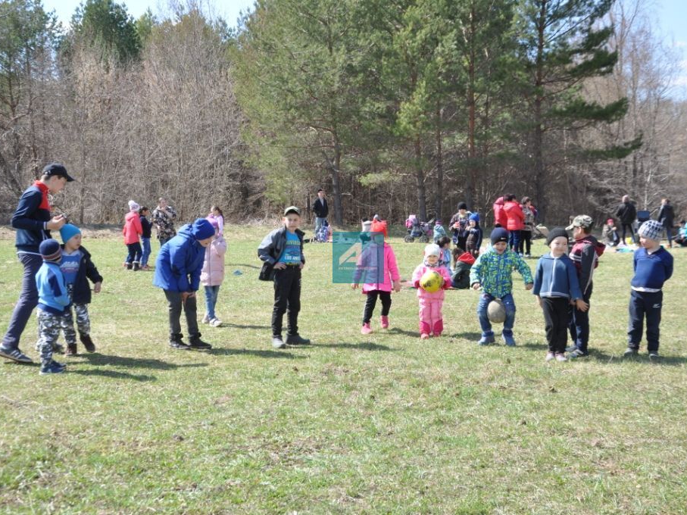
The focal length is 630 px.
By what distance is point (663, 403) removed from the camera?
605 centimetres

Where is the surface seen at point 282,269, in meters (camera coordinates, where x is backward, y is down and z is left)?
(-8.47, 0.17, 0.82)

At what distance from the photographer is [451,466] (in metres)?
4.72

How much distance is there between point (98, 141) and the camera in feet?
108

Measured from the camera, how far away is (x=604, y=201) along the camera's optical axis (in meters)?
39.3

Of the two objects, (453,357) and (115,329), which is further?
(115,329)

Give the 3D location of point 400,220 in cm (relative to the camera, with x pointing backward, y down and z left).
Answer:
(-4036, -236, -366)

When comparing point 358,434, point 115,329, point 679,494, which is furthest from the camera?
point 115,329

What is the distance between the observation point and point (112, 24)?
4736 centimetres

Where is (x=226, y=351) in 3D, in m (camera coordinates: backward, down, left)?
(-8.36, 1.24, 1.55)

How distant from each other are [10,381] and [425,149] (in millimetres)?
28596

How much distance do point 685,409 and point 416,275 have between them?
4317mm

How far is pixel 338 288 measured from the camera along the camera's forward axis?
1440 centimetres

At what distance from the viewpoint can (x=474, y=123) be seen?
102ft

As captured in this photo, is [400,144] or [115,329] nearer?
[115,329]

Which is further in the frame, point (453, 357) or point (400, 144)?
point (400, 144)

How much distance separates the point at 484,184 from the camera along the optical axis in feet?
122

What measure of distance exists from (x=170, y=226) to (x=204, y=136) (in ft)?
69.6

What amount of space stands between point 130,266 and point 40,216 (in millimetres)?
10247

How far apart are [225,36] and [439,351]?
41.1 m

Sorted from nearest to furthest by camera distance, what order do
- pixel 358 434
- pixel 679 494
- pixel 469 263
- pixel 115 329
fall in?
pixel 679 494 < pixel 358 434 < pixel 115 329 < pixel 469 263

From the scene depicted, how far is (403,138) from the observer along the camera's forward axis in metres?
31.1

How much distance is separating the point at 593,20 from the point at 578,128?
513cm
